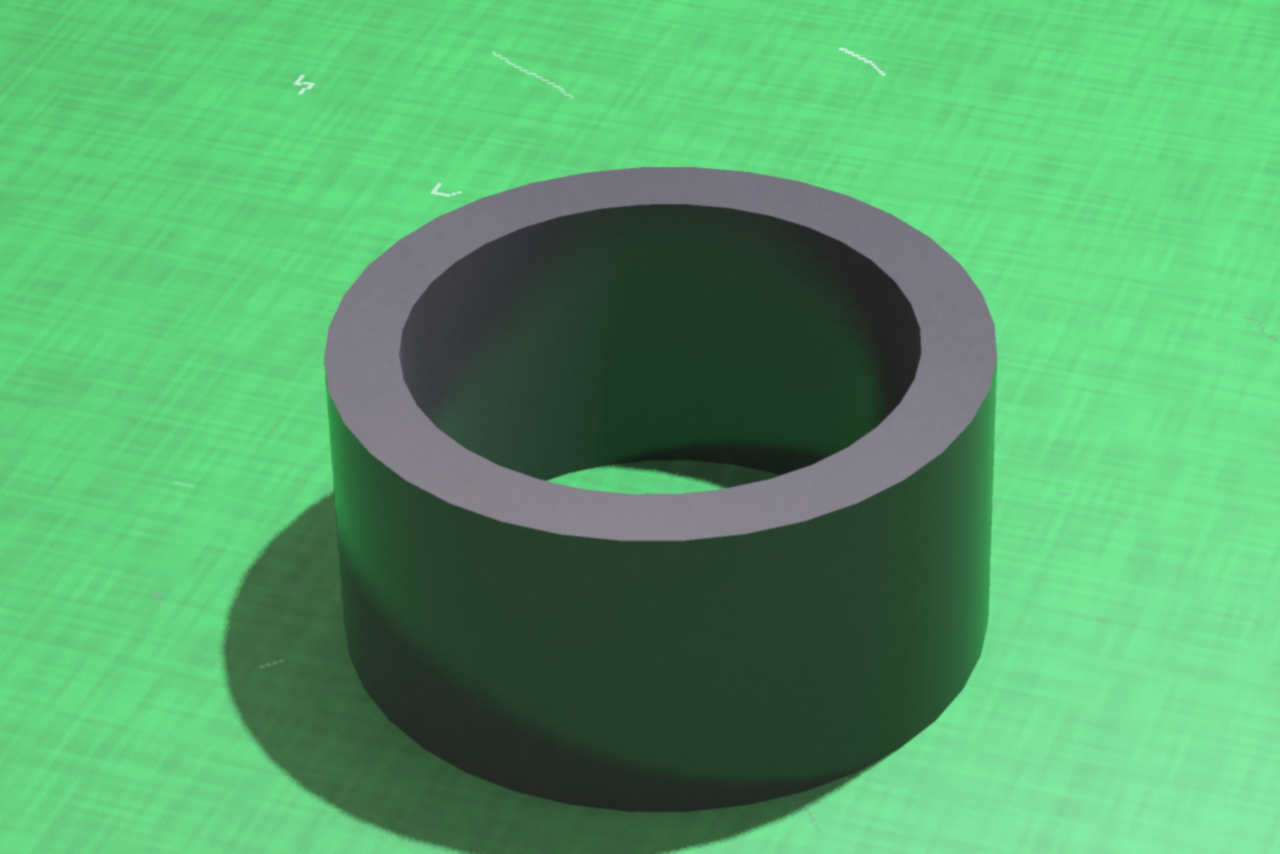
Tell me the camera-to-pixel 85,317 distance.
Close to 28.0 inches.
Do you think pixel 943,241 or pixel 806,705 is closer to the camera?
Closer: pixel 806,705
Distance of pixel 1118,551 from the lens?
25.6 inches.
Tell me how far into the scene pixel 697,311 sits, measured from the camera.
I'd say 25.8 inches.
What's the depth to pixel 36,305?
It's roughly 28.1 inches from the lens.
